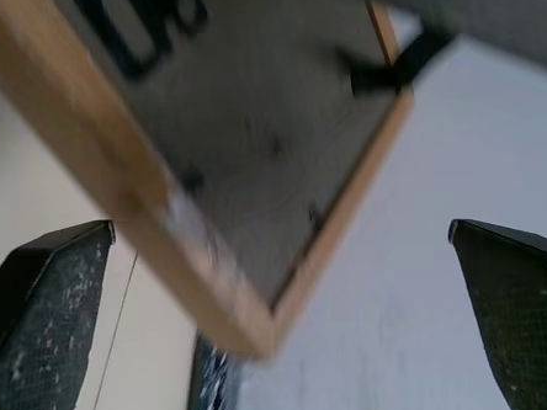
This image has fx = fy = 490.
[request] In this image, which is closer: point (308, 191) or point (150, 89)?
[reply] Point (150, 89) is in front.
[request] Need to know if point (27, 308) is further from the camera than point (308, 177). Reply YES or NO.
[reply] NO
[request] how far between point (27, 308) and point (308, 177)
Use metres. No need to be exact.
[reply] Roughly 0.13 m.
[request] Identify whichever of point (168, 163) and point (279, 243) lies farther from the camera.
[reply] It's point (279, 243).
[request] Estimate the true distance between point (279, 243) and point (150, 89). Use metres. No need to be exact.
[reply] Looks like 0.07 m.
